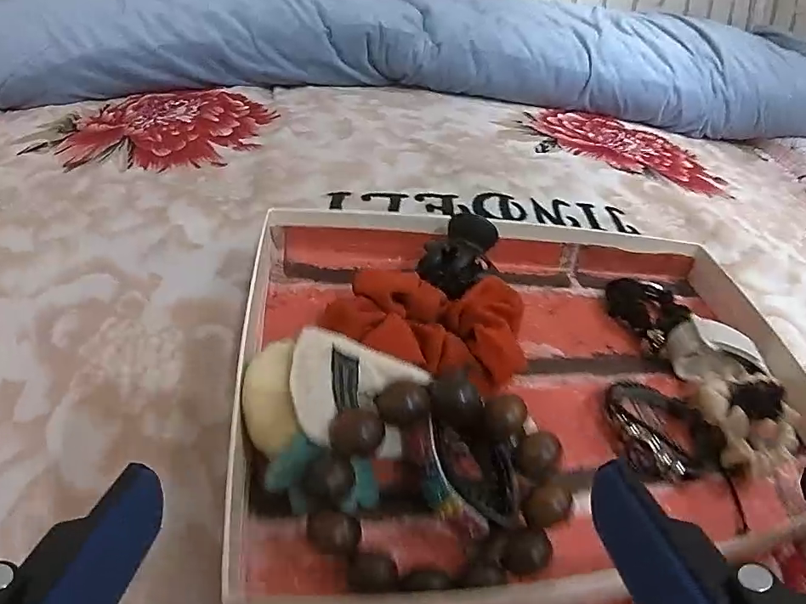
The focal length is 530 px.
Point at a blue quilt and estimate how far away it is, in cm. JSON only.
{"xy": [697, 76], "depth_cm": 68.8}
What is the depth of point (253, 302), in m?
0.25
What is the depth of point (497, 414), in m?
0.19
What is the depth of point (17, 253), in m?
0.32
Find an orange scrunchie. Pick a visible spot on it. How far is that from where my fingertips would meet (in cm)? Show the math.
Where the fingertips would meet: at (372, 458), depth ≈ 13.1 cm
Orange scrunchie: at (400, 314), depth ≈ 25.2 cm
Ahead = object depth − fingertip depth = 25.2 − 13.1 = 12.1 cm
Right of the fingertips ≈ 1.3 cm
Down from the fingertips ≈ -3.8 cm
Distance = √(ahead² + right² + down²) = √(12.1² + 1.3² + (-3.8)²) = 12.7 cm
